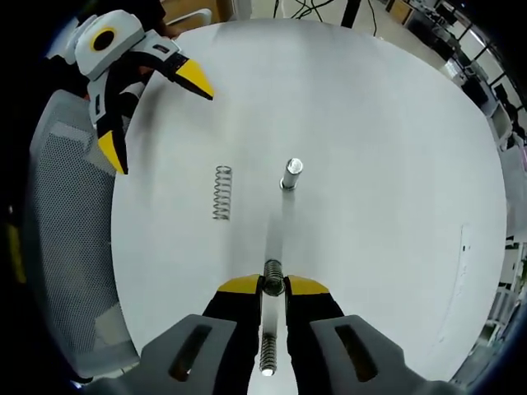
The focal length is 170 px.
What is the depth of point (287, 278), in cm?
11.0
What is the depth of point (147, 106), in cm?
19.4
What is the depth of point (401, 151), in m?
0.176
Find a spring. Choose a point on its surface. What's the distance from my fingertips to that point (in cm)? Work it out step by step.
Where the fingertips would meet: at (274, 280), depth ≈ 12.5 cm
Spring: at (224, 172), depth ≈ 17.6 cm
Ahead = object depth - fingertip depth = 17.6 - 12.5 = 5.1 cm
Right of the fingertips ≈ -5.1 cm
Down from the fingertips ≈ -9.1 cm
Distance = √(ahead² + right² + down²) = √(5.1² + (-5.1)² + (-9.1)²) = 11.6 cm
